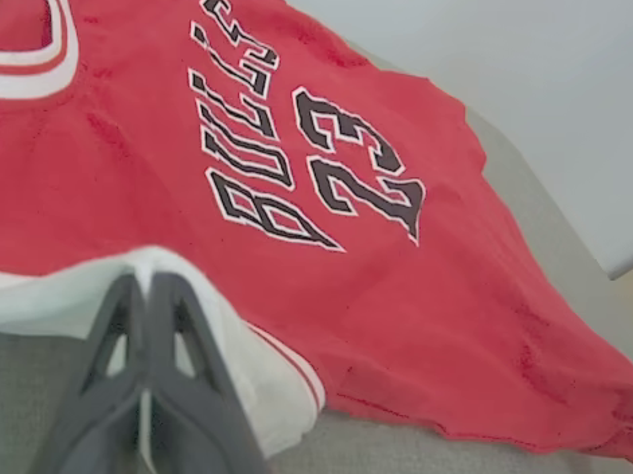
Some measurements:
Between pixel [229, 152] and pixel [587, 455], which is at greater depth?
Pixel [587, 455] is more distant.
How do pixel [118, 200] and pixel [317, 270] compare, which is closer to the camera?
Looks like pixel [118, 200].
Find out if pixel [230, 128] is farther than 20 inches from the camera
Nope
